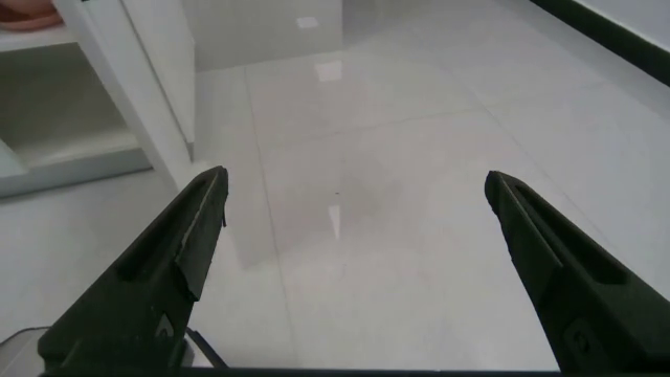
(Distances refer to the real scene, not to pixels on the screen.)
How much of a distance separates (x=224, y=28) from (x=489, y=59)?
1032 mm

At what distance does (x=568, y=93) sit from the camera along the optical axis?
3.989ft

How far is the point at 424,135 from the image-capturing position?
1085mm

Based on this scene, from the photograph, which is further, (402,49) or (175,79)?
(402,49)

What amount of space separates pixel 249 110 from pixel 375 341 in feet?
2.77

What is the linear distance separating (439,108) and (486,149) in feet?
0.73

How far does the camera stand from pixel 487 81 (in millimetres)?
1270

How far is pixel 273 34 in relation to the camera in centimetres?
132.5

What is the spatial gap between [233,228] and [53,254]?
42.9cm

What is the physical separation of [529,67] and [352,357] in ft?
4.14

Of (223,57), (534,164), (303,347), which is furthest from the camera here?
(223,57)

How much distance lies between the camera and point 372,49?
1.43 m

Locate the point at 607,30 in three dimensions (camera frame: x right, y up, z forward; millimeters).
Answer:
(1110, 648, 1392)

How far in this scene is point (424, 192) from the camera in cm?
93.8

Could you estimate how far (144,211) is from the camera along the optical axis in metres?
0.90

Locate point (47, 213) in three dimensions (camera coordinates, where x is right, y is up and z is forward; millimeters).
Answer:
(-759, -61, 904)

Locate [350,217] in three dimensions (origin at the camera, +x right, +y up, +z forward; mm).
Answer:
(40, -71, 888)

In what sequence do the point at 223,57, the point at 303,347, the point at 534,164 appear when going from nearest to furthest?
the point at 303,347 < the point at 534,164 < the point at 223,57

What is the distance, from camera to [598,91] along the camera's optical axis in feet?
4.01

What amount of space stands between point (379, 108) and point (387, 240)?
521mm

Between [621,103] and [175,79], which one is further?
[621,103]

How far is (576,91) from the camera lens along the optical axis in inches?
48.19

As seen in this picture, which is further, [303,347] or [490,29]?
[490,29]
